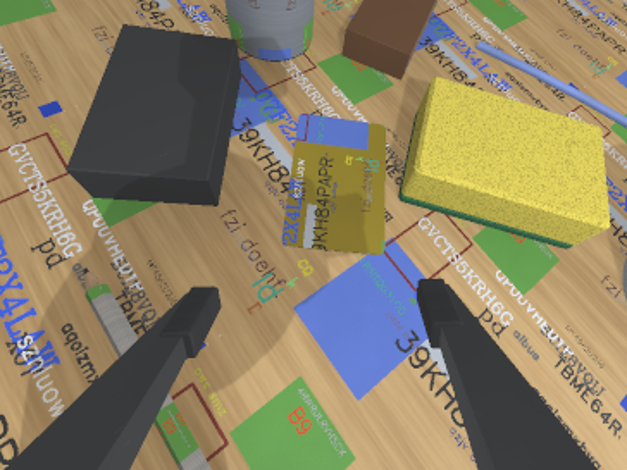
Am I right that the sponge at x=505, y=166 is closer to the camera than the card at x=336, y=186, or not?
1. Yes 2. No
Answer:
1
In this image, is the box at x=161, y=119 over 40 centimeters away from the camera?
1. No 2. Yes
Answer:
1
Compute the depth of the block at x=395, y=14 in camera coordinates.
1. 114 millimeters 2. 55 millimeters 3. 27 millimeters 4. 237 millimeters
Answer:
4
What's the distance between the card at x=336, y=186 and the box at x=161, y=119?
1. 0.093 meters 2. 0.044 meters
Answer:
1
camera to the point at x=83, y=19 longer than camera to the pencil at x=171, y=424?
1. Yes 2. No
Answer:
1
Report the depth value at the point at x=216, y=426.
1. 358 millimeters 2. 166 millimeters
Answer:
2
